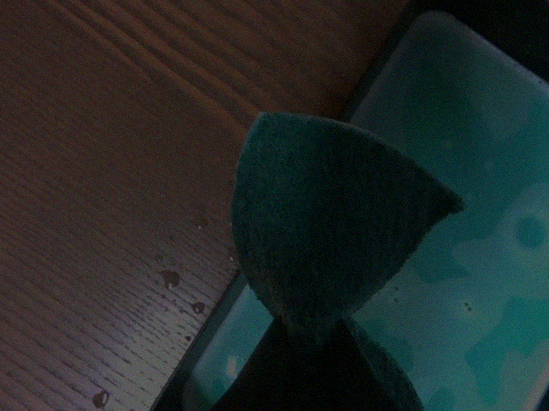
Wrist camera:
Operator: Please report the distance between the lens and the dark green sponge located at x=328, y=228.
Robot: 3.2 inches.
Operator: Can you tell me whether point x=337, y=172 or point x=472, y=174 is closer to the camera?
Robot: Point x=337, y=172.
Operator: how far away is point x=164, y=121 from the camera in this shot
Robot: 7.9 inches.
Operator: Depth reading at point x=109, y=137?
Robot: 7.9 inches.
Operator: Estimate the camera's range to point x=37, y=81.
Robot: 7.9 inches.
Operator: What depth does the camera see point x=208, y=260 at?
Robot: 7.8 inches.
